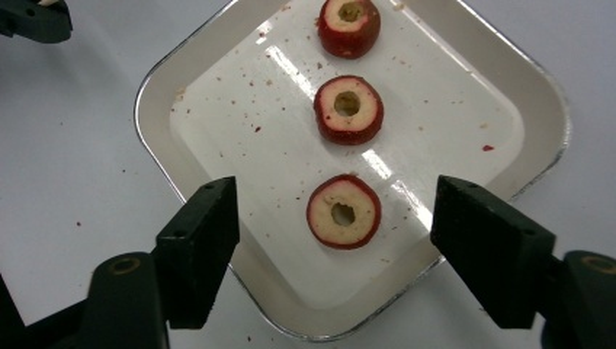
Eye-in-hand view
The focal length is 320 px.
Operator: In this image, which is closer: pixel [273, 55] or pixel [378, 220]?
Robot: Pixel [378, 220]
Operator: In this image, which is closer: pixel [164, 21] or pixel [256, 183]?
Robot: Pixel [256, 183]
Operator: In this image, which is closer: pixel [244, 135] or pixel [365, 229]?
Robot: Pixel [365, 229]
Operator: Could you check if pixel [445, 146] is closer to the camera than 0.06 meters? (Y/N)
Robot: N
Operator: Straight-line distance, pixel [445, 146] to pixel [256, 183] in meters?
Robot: 0.089 meters
